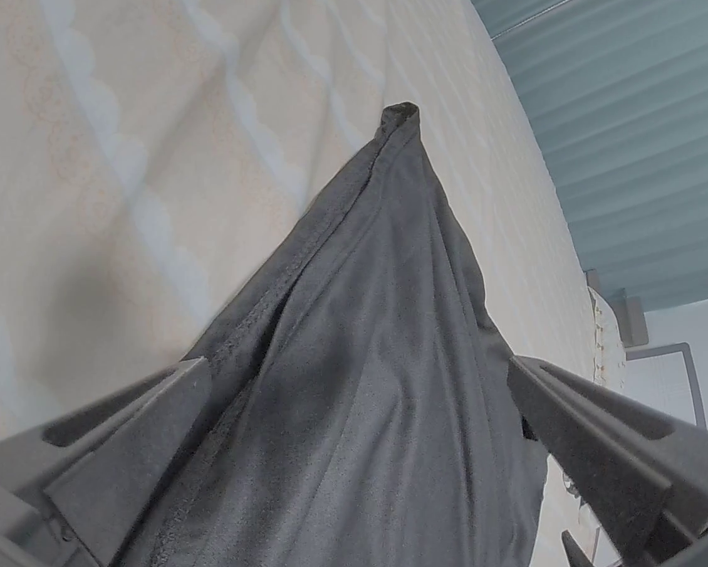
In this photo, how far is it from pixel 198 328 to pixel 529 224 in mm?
630

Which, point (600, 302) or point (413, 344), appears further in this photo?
point (600, 302)

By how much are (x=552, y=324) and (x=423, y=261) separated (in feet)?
1.682

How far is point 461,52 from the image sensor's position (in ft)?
1.634

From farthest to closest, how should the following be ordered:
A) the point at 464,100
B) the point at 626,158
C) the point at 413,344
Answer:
the point at 626,158 → the point at 464,100 → the point at 413,344

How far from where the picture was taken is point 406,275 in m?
0.234

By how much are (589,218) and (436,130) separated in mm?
1530

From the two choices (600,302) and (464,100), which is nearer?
(464,100)

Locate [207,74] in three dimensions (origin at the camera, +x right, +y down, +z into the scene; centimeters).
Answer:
(-7.7, -10.3, 13.4)

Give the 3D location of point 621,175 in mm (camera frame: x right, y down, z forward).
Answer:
(1255, -434, 1182)

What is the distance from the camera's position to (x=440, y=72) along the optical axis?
38.1cm

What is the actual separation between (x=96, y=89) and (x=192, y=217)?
71 mm

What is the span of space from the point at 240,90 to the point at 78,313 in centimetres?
13.4

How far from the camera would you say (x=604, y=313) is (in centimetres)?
122.5

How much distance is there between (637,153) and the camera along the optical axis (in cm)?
108.8

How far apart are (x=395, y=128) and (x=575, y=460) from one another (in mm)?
250

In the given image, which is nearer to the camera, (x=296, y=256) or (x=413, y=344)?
(x=296, y=256)

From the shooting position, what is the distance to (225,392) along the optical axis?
0.438 ft

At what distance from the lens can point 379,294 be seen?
0.686ft

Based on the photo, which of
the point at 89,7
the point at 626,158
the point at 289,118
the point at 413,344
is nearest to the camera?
the point at 89,7

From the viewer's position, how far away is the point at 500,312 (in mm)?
381

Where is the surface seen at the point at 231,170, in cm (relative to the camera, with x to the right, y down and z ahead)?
(-6.1, -5.3, 14.6)

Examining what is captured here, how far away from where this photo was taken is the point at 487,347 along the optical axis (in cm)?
31.9
